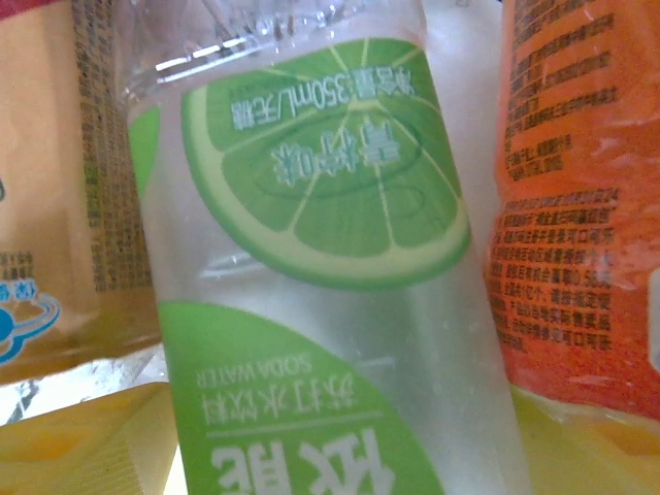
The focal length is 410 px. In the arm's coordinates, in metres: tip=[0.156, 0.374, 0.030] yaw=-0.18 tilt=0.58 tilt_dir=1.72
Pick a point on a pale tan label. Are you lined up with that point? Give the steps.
Pale tan label: pixel (57, 206)
Going straight down, the gripper lands at: (338, 402)
Error right in the image ≈ -0.044 m
Error up in the image ≈ 0.042 m
Image right, in the arm's axes = (cos(yaw), sin(yaw)) = (cos(-0.18), sin(-0.18)) = (0.984, -0.179)
Image up, in the arm's axes = (-sin(yaw), cos(yaw)) = (0.179, 0.984)
Move = error right * image right + error up * image up = -0.044 * (0.984, -0.179) + 0.042 * (0.179, 0.984) = (-0.036, 0.049) m
New position = tip + move = (0.156, 0.374) + (-0.036, 0.049) = (0.120, 0.423) m
Distance to move = sqrt((-0.036)^2 + 0.049^2) = 0.061 m
Lined up (within 0.02 m)? 0.061 >= 0.02, so no
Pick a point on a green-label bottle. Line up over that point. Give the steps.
Green-label bottle: pixel (309, 268)
Going straight down, the gripper lands at: (338, 402)
Error right in the image ≈ 0.004 m
Error up in the image ≈ 0.029 m
Image right, in the arm's axes = (cos(yaw), sin(yaw)) = (cos(-0.18), sin(-0.18)) = (0.984, -0.179)
Image up, in the arm's axes = (-sin(yaw), cos(yaw)) = (0.179, 0.984)
Move = error right * image right + error up * image up = 0.004 * (0.984, -0.179) + 0.029 * (0.179, 0.984) = (0.009, 0.028) m
New position = tip + move = (0.156, 0.374) + (0.009, 0.028) = (0.165, 0.402) m
Distance to move = sqrt(0.009^2 + 0.028^2) = 0.029 m
Lined up before the move (within 0.02 m)? 0.029 >= 0.02, so no
